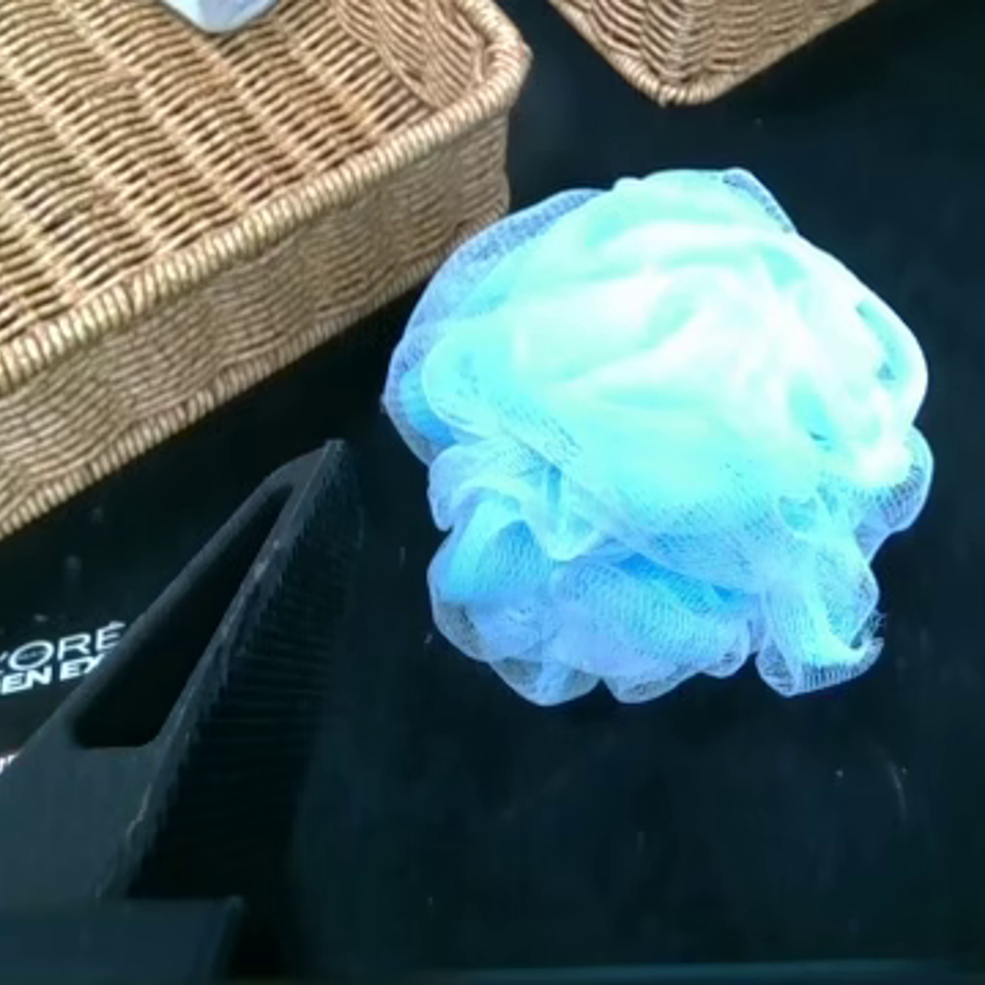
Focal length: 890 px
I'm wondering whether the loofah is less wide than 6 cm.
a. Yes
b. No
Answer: b
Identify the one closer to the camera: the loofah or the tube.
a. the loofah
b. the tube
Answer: a
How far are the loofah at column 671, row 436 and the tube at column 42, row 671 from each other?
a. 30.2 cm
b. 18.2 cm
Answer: b
